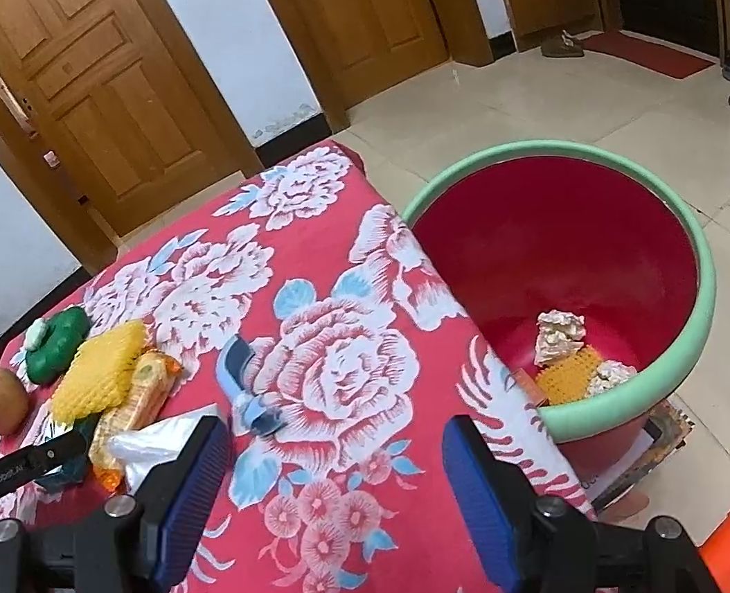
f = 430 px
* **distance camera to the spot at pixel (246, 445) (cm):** 21.6
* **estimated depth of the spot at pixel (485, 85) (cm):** 175.7
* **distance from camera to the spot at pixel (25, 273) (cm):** 157.3
